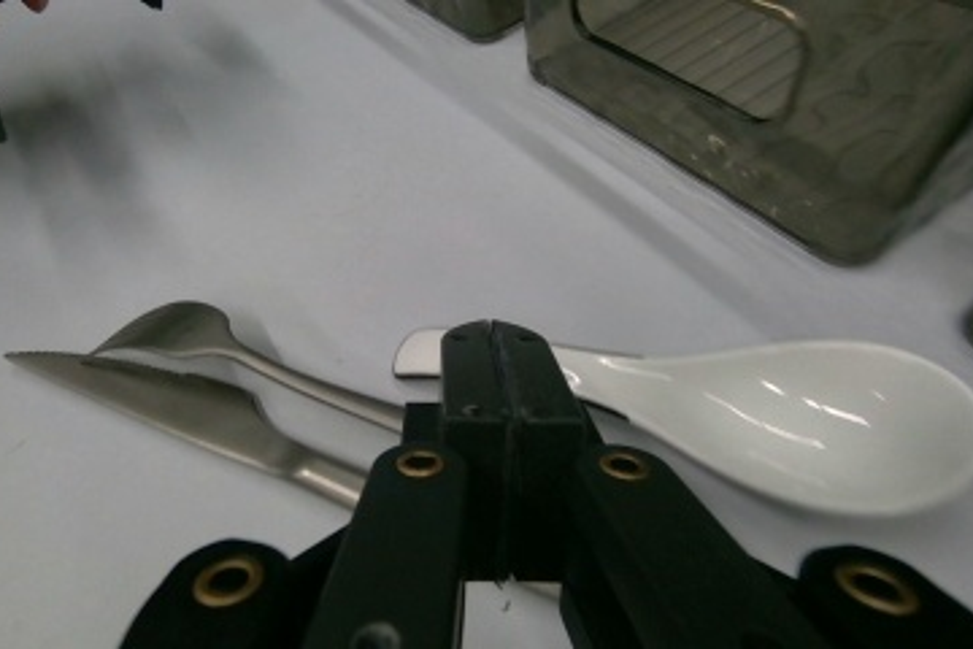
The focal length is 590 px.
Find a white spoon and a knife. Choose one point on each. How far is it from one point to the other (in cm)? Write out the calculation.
White spoon: at (828, 423), depth ≈ 13.1 cm
Knife: at (187, 404), depth ≈ 18.0 cm
Offset across the image ≈ 16.4 cm
Depth offset = 18.0 − 13.1 = 4.9 cm
Straight-line distance = √(offset across the image² + depth offset²) = √(16.4² + 4.9²) = 17.1 cm
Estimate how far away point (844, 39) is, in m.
0.13
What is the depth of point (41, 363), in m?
0.20
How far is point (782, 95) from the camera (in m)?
0.15
